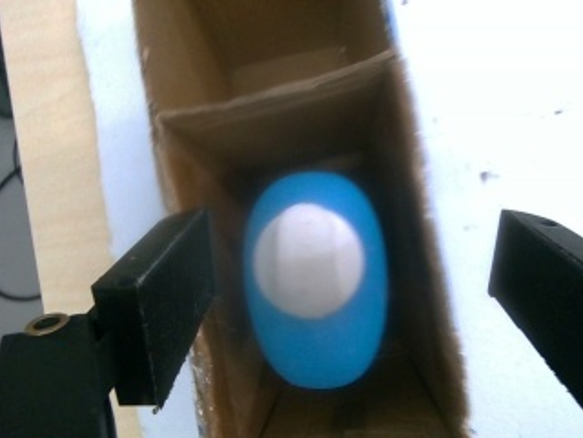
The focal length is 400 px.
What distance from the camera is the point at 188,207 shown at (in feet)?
0.545

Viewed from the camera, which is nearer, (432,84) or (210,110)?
(210,110)

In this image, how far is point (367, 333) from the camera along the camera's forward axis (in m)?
0.138

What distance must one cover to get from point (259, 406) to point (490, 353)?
18.2 cm

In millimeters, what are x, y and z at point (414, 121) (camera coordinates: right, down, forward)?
(46, -37, 146)

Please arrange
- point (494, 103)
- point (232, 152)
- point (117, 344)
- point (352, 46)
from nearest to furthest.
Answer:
point (117, 344) → point (232, 152) → point (352, 46) → point (494, 103)

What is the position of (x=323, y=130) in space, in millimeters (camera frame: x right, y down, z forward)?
(17, -47, 208)

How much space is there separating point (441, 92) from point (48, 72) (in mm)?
345

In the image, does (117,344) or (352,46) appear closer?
(117,344)

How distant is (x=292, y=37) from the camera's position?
0.291 m

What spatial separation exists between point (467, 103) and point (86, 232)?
333mm

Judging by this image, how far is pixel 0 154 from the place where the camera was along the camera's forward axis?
43.75 inches

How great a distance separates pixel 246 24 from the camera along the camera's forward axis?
26.6cm

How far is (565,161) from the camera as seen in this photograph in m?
0.287

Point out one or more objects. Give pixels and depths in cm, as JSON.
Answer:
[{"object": "bottle", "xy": [321, 302], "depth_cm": 11.4}, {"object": "white cap", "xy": [308, 260], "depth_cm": 11.1}]

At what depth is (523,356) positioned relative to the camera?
0.281 meters

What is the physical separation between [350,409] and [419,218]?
0.384 feet

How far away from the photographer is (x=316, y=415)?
20.7cm
